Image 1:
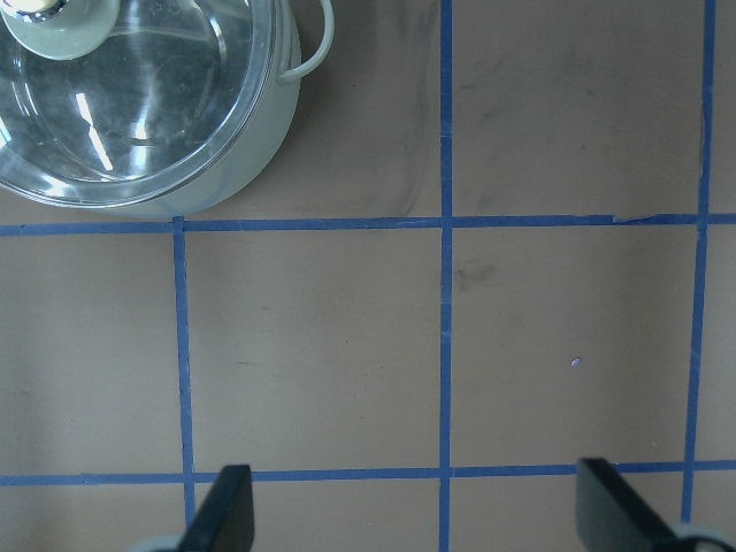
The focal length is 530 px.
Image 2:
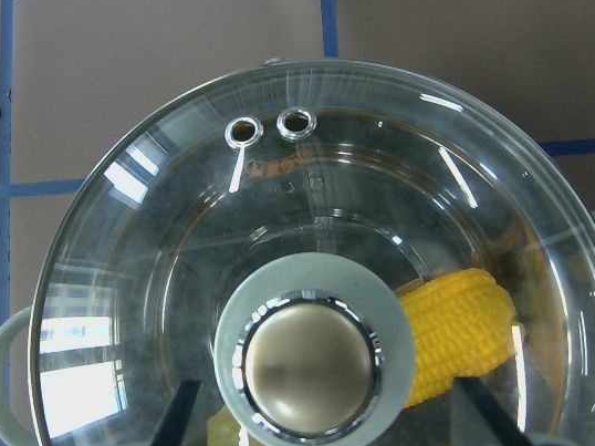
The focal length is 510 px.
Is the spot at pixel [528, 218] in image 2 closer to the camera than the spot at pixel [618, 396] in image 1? Yes
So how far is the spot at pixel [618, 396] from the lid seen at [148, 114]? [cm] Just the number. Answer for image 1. 47.7
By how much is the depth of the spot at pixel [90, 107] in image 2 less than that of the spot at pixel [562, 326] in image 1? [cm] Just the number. 12.7
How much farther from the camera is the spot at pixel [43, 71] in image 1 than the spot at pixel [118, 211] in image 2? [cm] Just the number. 14.6
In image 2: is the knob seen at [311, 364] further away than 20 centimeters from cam No
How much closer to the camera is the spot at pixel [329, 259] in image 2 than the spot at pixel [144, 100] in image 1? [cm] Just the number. 22.9
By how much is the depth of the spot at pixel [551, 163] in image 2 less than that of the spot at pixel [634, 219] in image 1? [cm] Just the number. 28.1
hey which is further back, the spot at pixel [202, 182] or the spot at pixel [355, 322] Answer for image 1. spot at pixel [355, 322]
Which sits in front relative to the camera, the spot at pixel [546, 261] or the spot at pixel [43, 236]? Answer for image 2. spot at pixel [546, 261]
